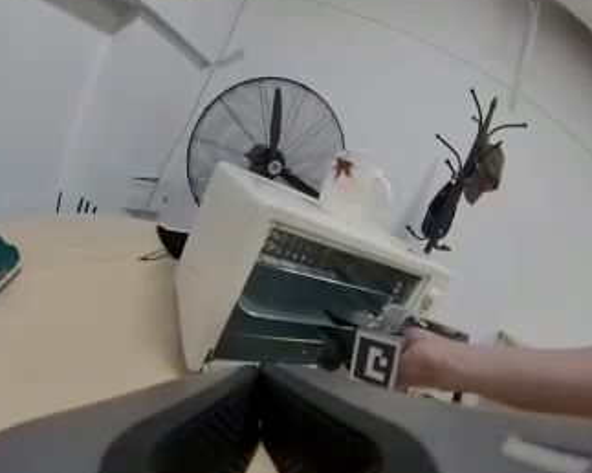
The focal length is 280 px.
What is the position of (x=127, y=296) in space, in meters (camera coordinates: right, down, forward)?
(-0.295, 0.108, 0.426)

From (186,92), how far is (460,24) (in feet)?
5.814

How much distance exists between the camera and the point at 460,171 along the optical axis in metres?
1.145

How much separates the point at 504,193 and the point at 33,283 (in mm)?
2150

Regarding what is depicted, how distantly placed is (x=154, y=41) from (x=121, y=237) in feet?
3.432

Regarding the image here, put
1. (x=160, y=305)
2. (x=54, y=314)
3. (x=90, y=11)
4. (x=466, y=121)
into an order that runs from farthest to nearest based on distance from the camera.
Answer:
(x=466, y=121) > (x=90, y=11) > (x=160, y=305) > (x=54, y=314)

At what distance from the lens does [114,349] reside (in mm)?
313

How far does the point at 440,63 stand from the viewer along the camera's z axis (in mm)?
1455

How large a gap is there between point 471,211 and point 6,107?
2.317 m

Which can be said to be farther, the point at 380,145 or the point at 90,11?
the point at 380,145

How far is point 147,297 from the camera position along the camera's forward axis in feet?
1.479

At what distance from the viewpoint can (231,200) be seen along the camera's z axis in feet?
1.154

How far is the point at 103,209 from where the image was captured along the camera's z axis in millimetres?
1248

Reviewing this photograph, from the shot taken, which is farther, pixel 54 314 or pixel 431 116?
pixel 431 116

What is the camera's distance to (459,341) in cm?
28.3

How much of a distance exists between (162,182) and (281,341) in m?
1.482

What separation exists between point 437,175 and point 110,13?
1849 mm

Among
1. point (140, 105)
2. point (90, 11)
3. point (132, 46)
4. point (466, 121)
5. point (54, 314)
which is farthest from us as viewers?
point (466, 121)

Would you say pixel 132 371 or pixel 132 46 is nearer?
pixel 132 371

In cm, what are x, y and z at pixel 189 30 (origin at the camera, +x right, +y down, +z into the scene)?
(-49.7, -104.3, 111.8)

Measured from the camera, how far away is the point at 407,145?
1553 mm

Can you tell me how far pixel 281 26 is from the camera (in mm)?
1470

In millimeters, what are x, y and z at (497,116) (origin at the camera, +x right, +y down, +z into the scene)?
(1266, -722, 1480)
